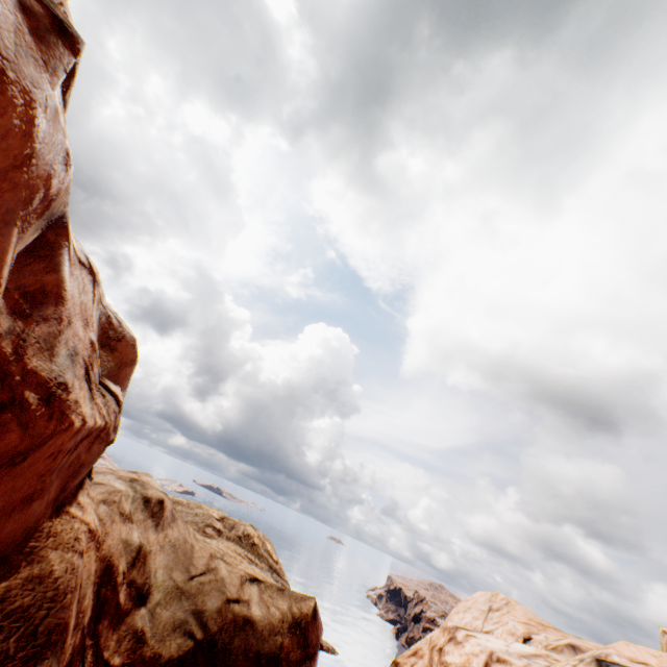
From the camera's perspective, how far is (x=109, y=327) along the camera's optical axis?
7.95m

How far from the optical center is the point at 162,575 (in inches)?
292

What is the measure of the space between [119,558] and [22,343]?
4875 mm

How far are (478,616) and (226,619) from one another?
68.9 meters

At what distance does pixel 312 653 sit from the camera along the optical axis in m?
7.61

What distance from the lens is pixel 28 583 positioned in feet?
13.2

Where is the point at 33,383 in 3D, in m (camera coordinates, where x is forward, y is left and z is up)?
(3.94, 3.54, -0.59)

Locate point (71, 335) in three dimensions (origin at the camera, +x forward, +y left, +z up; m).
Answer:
(5.17, 4.06, -0.02)

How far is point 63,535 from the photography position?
15.7 feet

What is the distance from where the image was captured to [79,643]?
4.78 metres

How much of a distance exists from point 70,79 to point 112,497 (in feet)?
24.5

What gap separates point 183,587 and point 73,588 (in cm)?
388

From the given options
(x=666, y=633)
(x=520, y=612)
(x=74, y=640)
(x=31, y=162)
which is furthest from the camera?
(x=520, y=612)

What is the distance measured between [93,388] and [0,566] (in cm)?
280

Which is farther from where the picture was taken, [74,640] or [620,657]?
[620,657]

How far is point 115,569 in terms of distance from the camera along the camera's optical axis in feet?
19.8

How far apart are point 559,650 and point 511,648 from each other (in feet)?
67.1

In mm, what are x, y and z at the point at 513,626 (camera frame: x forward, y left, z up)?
(45031, -24275, -39613)

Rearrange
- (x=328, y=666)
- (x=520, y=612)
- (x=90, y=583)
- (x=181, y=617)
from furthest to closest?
(x=328, y=666), (x=520, y=612), (x=181, y=617), (x=90, y=583)

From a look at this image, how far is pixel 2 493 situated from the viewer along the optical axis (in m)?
3.84

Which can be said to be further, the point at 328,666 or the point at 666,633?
the point at 328,666

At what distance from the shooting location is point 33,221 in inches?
147
